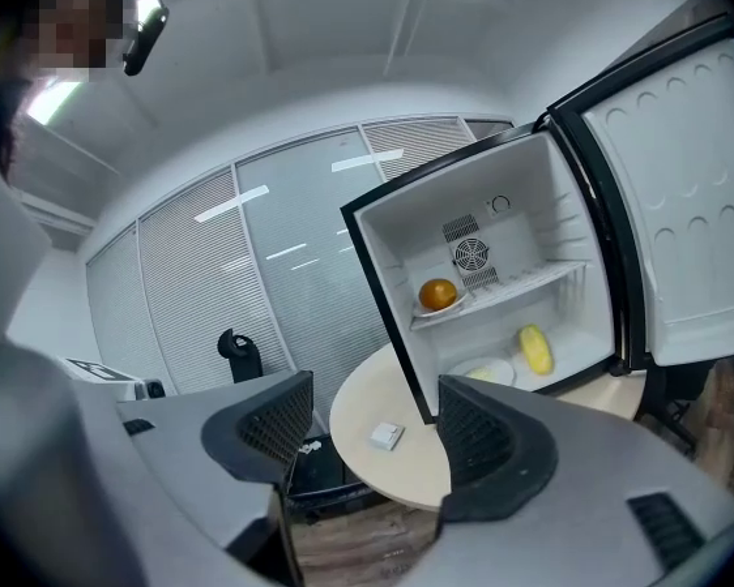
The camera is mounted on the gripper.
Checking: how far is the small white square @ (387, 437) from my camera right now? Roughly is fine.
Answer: 36 centimetres.
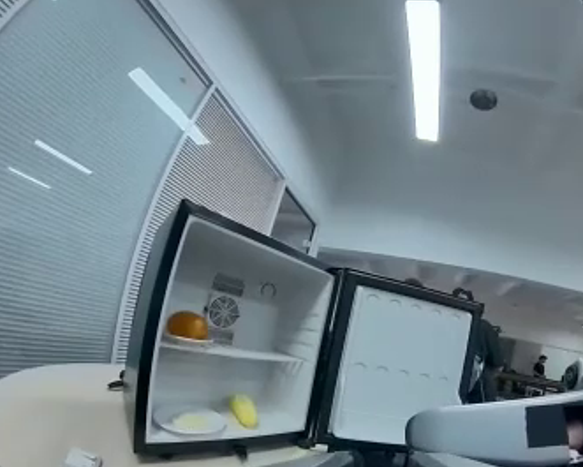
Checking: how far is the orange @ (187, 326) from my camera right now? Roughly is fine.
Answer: 53 centimetres.
